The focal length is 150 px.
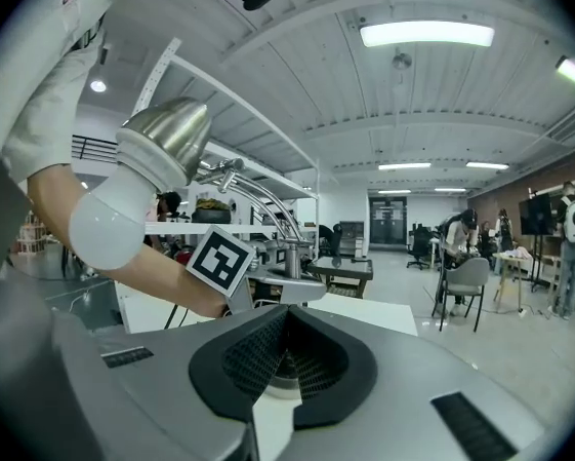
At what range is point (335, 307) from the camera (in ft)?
1.61

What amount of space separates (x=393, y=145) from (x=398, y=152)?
0.56 m

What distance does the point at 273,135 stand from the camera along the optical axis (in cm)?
126.2

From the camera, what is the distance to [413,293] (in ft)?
6.73

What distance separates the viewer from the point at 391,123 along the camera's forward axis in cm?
188.7

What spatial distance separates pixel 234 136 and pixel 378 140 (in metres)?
2.99

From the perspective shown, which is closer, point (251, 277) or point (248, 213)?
point (251, 277)

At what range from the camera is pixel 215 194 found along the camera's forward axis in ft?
15.33

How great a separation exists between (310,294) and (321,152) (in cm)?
394.9

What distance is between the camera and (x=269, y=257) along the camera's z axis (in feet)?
4.80

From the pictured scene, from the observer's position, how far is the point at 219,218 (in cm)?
114.6

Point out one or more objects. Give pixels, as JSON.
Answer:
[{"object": "white bulb", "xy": [111, 230]}]

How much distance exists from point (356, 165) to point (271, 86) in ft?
10.78

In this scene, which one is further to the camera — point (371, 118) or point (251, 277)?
point (371, 118)

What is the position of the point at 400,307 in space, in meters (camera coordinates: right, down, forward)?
(0.393, 0.272, 0.439)

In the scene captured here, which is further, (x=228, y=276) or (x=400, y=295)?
(x=400, y=295)

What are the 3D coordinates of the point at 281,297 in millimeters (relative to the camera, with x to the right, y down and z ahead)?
(-9, 92, 204)

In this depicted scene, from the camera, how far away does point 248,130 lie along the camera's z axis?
118.6cm
